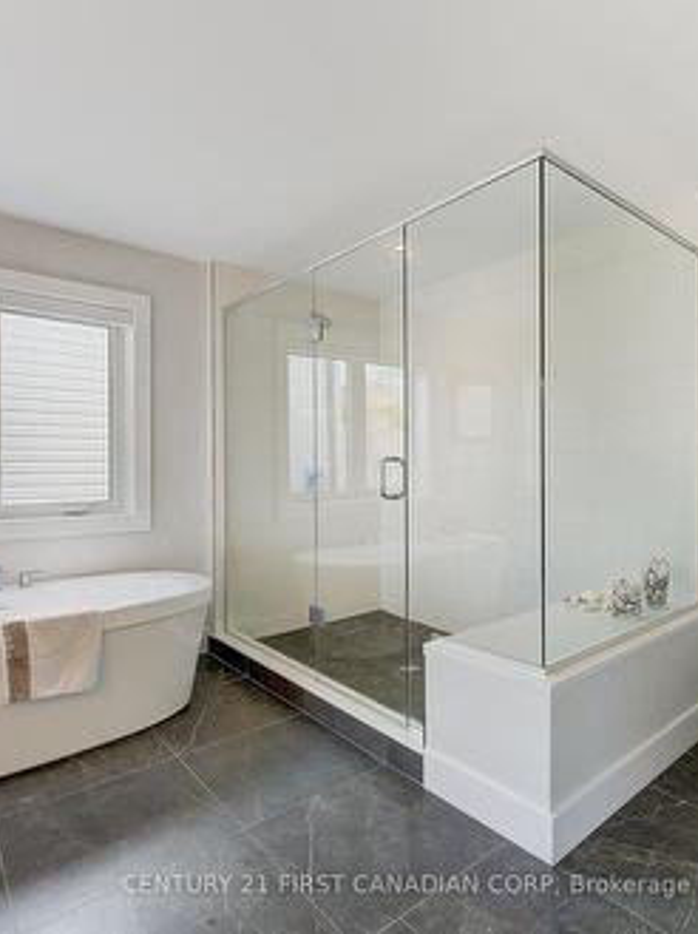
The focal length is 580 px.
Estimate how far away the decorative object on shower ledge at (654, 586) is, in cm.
245.7
